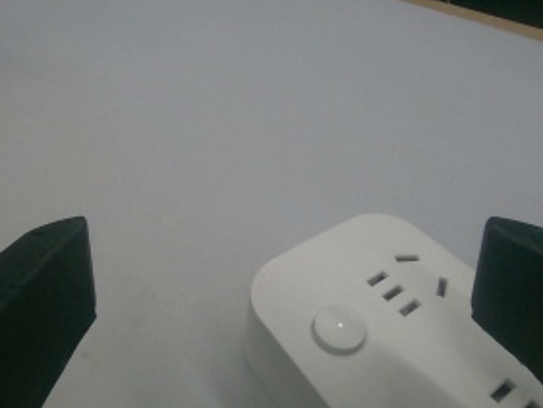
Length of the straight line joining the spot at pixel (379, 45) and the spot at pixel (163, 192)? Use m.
0.250 m

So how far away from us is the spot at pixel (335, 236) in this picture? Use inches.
5.7 in

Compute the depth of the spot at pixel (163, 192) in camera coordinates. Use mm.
201 mm

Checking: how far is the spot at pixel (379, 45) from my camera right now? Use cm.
36.2 cm

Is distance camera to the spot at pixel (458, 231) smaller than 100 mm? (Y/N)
N

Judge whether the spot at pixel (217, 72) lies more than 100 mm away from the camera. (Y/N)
Y

